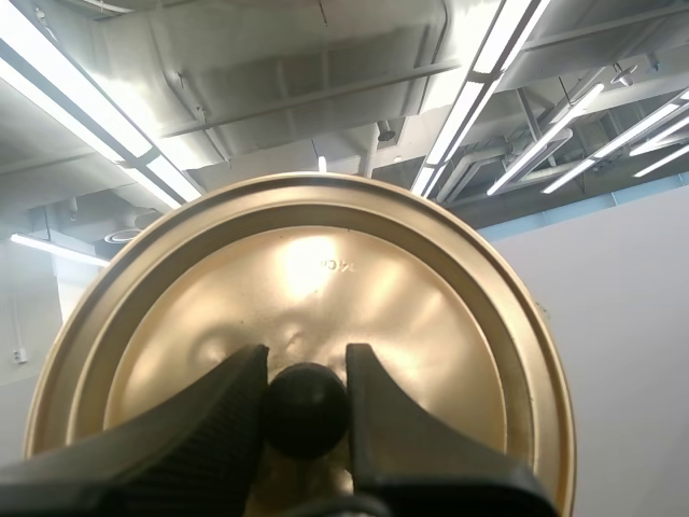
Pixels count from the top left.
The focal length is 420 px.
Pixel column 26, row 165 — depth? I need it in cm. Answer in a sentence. Pixel column 26, row 165 sits 224 centimetres from the camera.
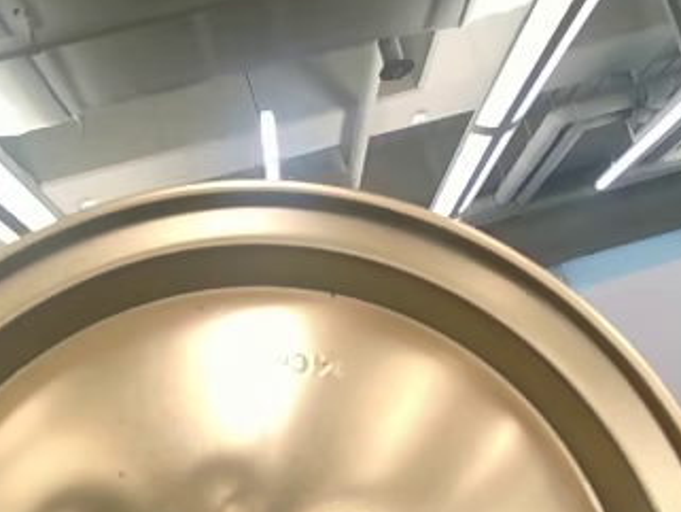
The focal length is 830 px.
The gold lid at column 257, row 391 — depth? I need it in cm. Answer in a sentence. The gold lid at column 257, row 391 sits 15 centimetres from the camera.
